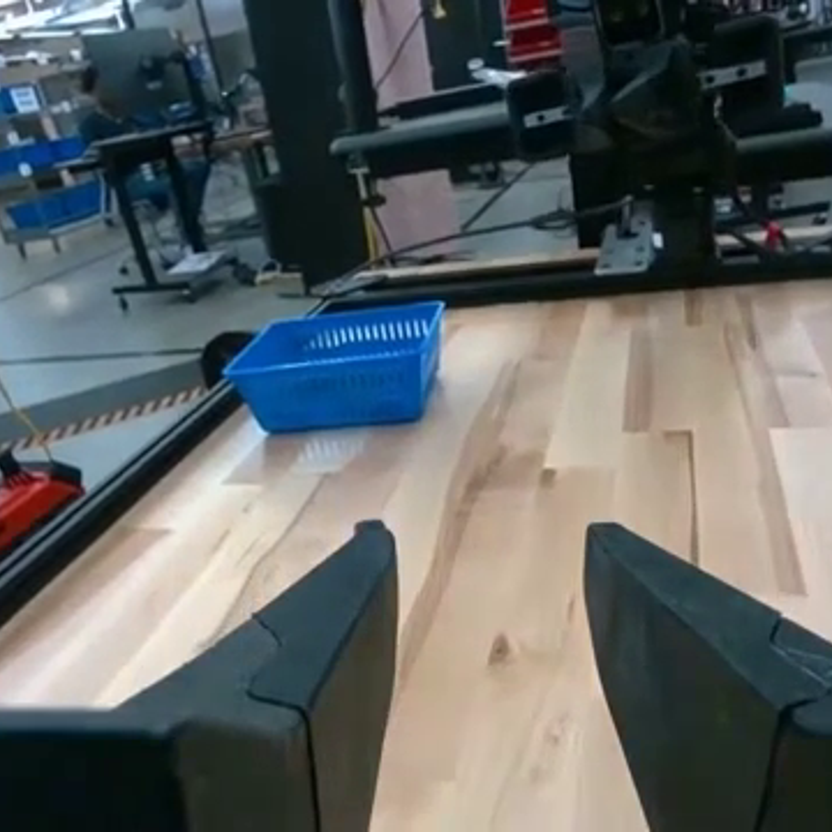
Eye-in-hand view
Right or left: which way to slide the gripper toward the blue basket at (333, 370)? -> Left.
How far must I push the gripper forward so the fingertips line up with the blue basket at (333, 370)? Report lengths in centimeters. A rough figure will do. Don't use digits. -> Forty-one centimetres.
